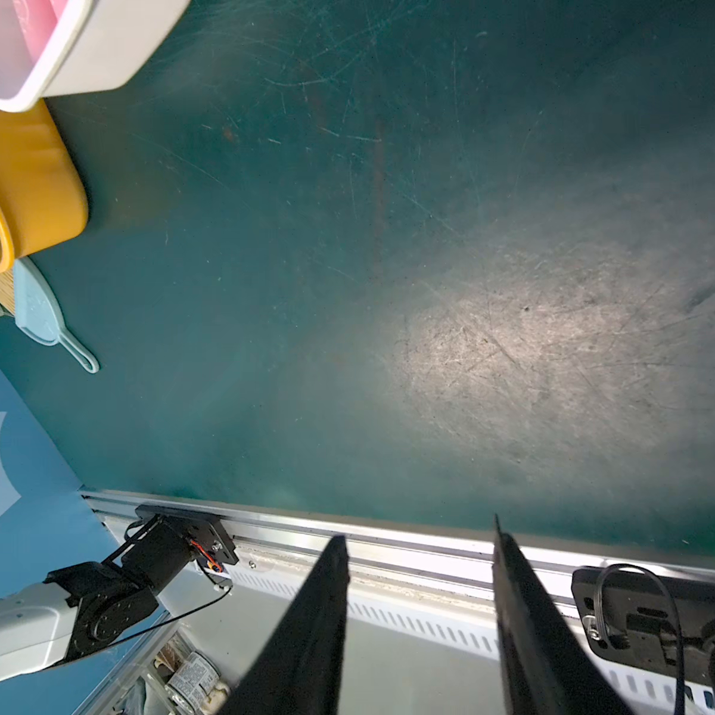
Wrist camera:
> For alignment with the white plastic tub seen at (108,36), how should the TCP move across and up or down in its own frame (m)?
left: 0.145, up: 0.123
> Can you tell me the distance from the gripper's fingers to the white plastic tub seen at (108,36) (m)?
0.252
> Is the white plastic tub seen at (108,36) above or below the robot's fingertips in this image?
above
